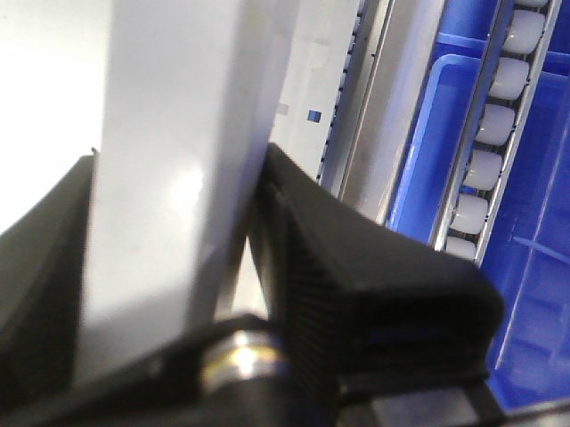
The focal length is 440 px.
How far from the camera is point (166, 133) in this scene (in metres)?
0.082

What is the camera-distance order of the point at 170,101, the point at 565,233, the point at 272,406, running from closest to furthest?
the point at 272,406
the point at 170,101
the point at 565,233

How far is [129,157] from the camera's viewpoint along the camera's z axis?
0.083m

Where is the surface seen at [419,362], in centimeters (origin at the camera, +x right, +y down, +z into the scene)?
(1.9, 2.4, 6.4)

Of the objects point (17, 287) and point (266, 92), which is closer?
point (17, 287)

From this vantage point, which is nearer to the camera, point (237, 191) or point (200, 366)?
point (200, 366)

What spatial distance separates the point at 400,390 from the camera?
0.199ft

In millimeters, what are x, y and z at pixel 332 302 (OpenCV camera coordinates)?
(7, 15, 64)

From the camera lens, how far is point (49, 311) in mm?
72

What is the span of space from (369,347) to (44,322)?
0.050m

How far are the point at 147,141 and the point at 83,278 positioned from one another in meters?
0.031

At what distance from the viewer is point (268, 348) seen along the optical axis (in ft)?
0.207

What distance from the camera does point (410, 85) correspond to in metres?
0.280

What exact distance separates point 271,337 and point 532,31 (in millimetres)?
322

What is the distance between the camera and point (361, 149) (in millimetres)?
291

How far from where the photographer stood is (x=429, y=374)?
0.063 meters

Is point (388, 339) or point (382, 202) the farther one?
point (382, 202)

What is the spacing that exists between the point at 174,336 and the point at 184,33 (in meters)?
0.056

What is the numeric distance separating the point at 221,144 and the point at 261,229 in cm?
3.2

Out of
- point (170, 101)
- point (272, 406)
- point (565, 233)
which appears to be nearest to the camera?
point (272, 406)

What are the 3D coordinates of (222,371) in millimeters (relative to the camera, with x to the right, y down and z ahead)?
(-8, 24, 61)

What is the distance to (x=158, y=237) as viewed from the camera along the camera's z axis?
0.084 m

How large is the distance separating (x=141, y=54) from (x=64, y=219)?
0.035m
